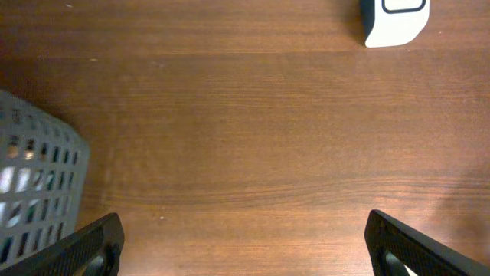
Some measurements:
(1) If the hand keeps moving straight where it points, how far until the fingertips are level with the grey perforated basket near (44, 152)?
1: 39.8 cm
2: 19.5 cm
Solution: 2
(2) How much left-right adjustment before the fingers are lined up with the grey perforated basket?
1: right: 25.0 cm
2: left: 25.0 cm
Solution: 2
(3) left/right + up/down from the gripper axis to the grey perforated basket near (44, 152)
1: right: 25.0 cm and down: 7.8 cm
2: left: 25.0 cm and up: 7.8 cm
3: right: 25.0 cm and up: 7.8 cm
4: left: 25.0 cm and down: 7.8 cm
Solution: 4
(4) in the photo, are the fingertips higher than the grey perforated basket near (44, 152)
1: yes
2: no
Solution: 2
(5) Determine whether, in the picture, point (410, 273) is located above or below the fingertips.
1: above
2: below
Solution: 2
